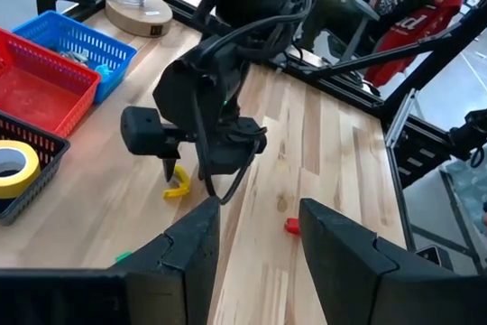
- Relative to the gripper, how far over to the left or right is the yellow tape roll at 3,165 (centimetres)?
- 26.4 centimetres to the left.
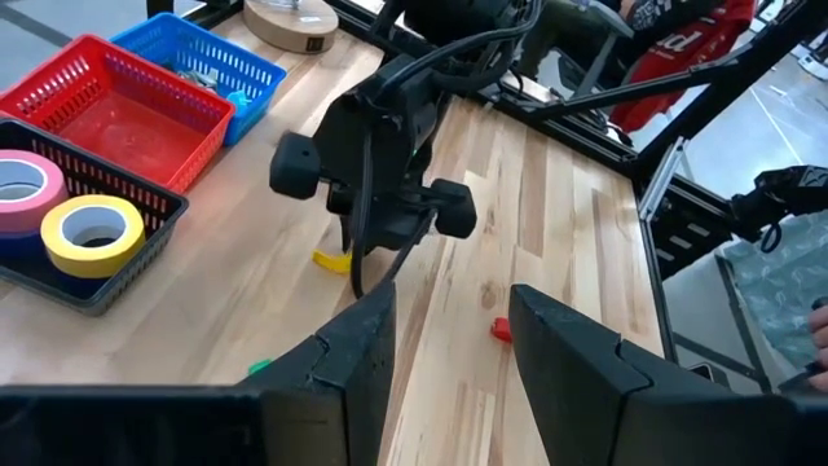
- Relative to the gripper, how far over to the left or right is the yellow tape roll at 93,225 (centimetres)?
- 25.9 centimetres to the left.
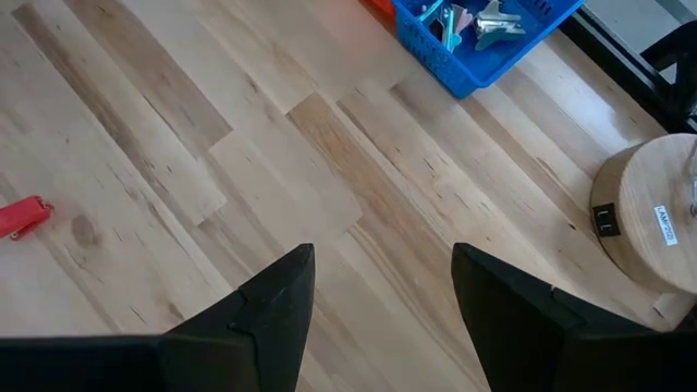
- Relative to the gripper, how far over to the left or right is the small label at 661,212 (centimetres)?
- 24.7 centimetres to the right.
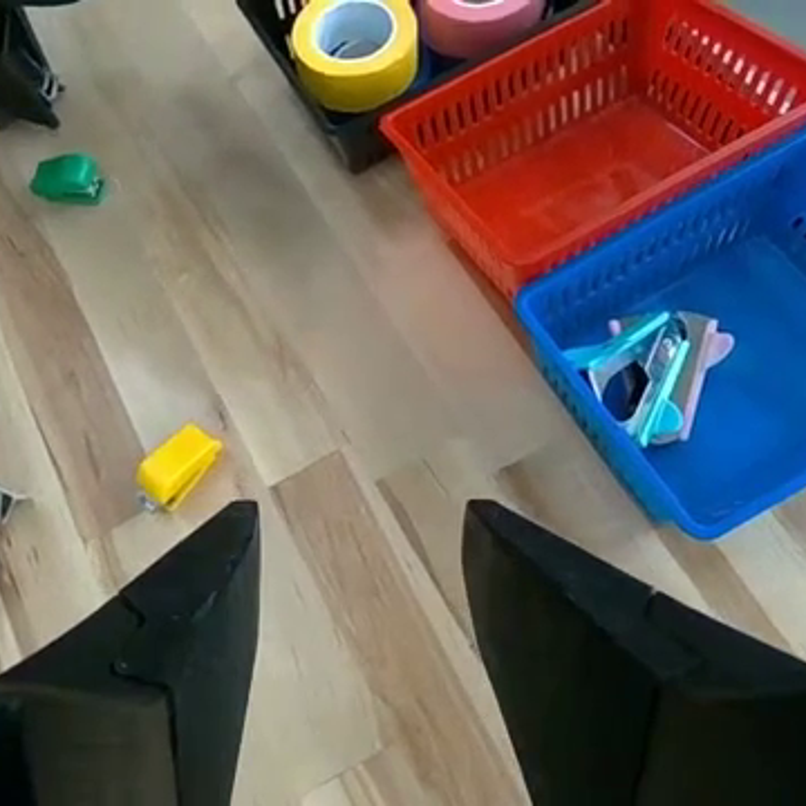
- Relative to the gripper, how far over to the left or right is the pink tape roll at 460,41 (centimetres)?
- 6.7 centimetres to the right.
